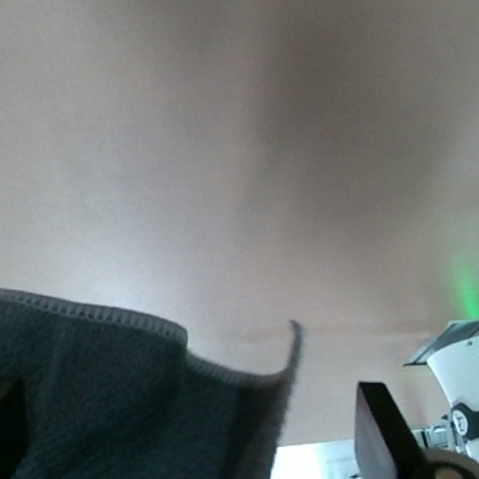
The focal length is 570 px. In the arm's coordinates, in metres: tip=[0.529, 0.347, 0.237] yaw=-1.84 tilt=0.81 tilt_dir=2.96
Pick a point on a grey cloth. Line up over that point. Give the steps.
Grey cloth: at (104, 411)
Where the gripper would land: (195, 392)
Error right in the image: about -0.025 m
Error up in the image: about 0.004 m
Image right, in the arm's axes = (cos(yaw), sin(yaw)) = (cos(-1.84), sin(-1.84)) = (-0.266, -0.964)
Image up, in the arm's axes = (-sin(yaw), cos(yaw)) = (0.964, -0.266)
Move = error right * image right + error up * image up = -0.025 * (-0.266, -0.964) + 0.004 * (0.964, -0.266) = (0.011, 0.023) m
New position = tip + move = (0.529, 0.347) + (0.011, 0.023) = (0.540, 0.370) m
Distance to move = sqrt(0.011^2 + 0.023^2) = 0.025 m
Lined up to begin with (within 0.02 m)? 0.025 >= 0.02, so no
